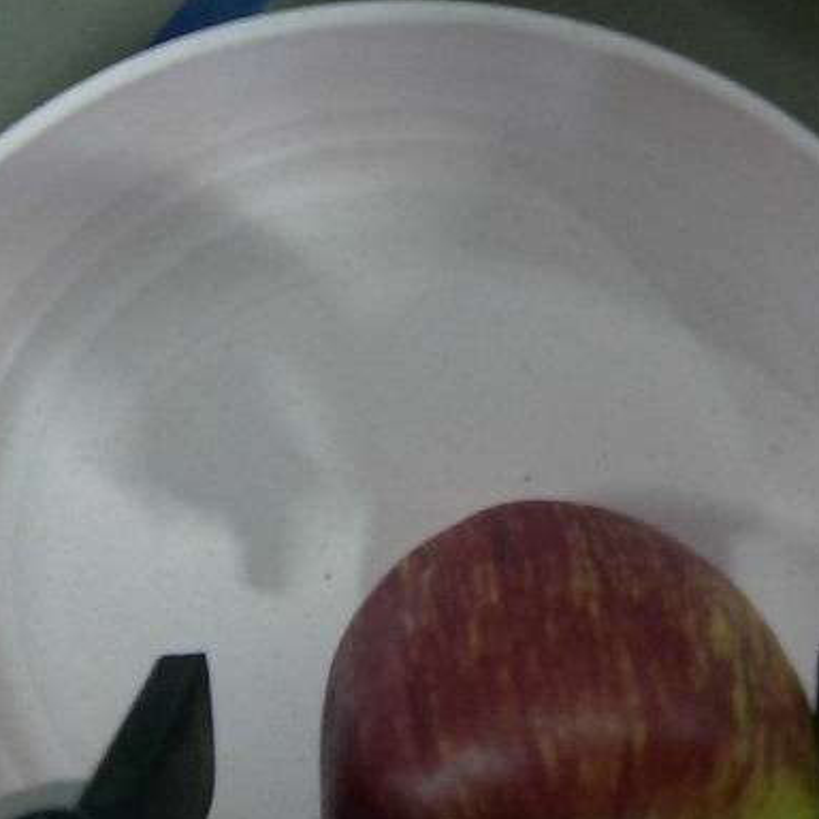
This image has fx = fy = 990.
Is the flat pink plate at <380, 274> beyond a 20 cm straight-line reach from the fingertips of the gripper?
no
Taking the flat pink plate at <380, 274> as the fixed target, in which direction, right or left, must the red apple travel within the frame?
left
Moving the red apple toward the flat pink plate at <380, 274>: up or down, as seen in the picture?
up
